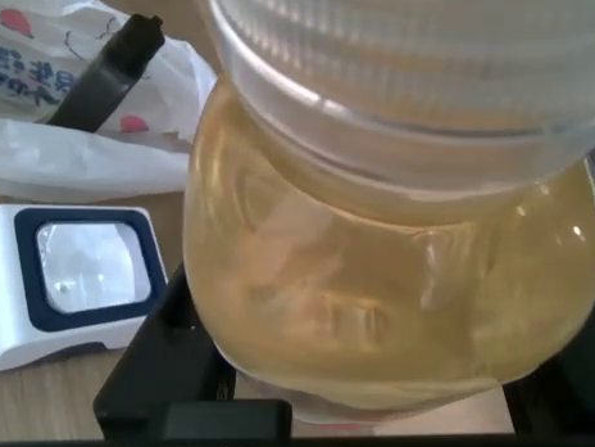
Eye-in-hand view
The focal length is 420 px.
estimated 3D distance, the spot at (1, 45) to the spot at (136, 217) (mm):
212
the spot at (121, 168) distance to camera (mm):
343
the spot at (16, 254) depth from viewpoint (mm):
266
the spot at (136, 217) observed depth (mm):
335
range to the spot at (469, 423) (mm):
425
the spot at (121, 168) → the spot at (469, 423) length (mm):
415
closest to lens, the spot at (1, 45) or the spot at (104, 242):
spot at (104, 242)
3D distance between the spot at (104, 242) and the spot at (30, 72) (mm):
209
